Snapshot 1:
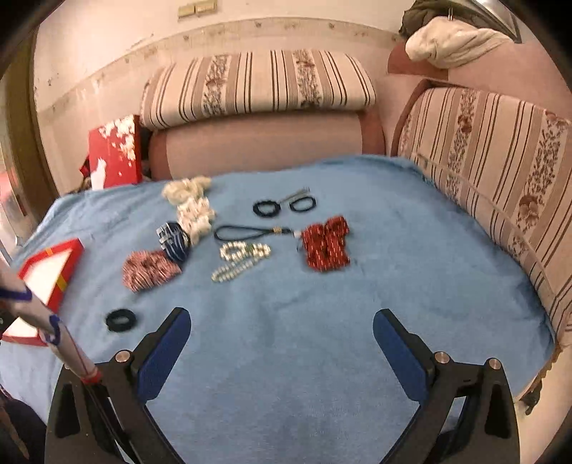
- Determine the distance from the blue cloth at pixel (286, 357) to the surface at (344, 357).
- 6.0 cm.
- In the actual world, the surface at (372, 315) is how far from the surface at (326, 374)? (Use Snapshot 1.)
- 9.1 cm.
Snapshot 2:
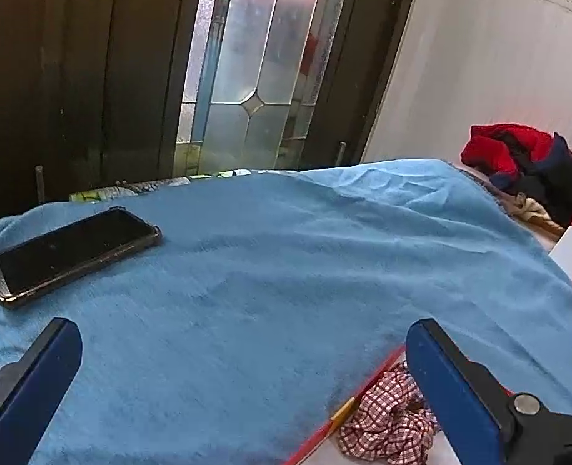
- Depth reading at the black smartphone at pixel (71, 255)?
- 28.0 cm.
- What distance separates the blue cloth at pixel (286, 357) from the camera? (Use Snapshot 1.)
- 20.6 cm.
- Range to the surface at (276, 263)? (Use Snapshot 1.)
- 31.6 cm.
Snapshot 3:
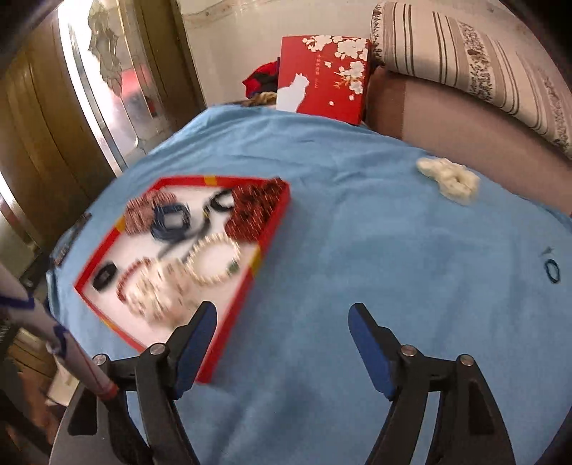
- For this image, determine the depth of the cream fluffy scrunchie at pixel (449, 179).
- 26.8 cm.
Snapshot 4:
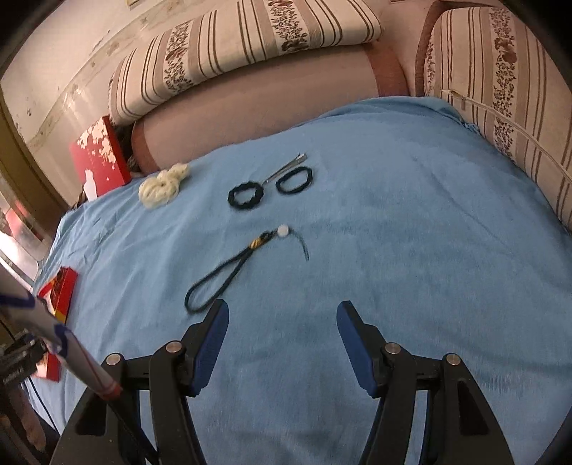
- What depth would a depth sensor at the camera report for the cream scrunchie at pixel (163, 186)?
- 37.7 cm.
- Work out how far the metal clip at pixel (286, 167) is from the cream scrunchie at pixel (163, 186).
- 24.8 cm.
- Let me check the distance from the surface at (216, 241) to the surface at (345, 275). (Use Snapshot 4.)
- 16.1 cm.
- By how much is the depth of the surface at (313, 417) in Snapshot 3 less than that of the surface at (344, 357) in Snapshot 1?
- 6.1 cm.
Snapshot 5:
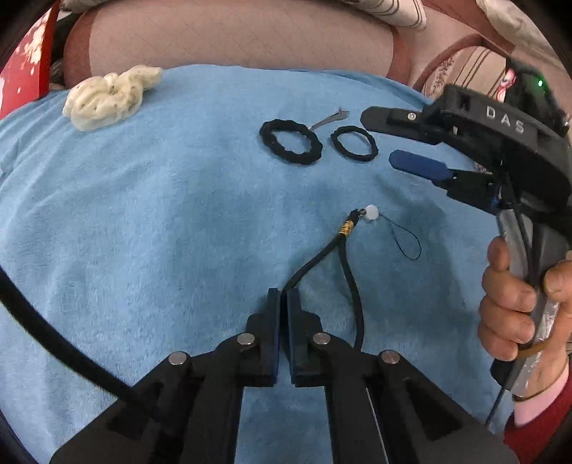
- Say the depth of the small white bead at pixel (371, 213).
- 16.6 cm.
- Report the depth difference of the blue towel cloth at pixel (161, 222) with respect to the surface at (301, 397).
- 2.2 cm.
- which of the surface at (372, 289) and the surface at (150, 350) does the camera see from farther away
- The surface at (372, 289).
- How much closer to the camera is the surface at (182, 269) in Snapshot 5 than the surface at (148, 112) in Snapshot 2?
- 54.5 cm.
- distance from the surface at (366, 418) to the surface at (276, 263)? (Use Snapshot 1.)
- 23.4 cm.
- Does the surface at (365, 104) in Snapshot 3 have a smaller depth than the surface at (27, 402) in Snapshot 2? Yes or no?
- No.
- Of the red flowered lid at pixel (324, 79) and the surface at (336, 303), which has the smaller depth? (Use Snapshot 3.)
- The surface at (336, 303).
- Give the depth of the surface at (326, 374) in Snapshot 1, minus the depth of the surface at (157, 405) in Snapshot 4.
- 14.3 cm.
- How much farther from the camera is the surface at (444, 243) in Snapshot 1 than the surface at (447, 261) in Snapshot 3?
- 10.1 cm.
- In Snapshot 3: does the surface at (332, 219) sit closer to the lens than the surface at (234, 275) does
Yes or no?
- No.
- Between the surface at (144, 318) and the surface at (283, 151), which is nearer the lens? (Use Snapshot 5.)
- The surface at (144, 318).
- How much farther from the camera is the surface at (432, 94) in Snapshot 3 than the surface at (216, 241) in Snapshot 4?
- 5.7 cm.
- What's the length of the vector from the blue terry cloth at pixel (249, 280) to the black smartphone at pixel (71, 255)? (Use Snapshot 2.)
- 15.2 cm.
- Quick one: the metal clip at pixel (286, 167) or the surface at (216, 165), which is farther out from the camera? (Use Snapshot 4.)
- The surface at (216, 165).
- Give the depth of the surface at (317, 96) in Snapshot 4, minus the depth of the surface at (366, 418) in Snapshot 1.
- 26.5 cm.
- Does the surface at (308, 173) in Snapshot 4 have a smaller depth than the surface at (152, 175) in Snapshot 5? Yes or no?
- No.
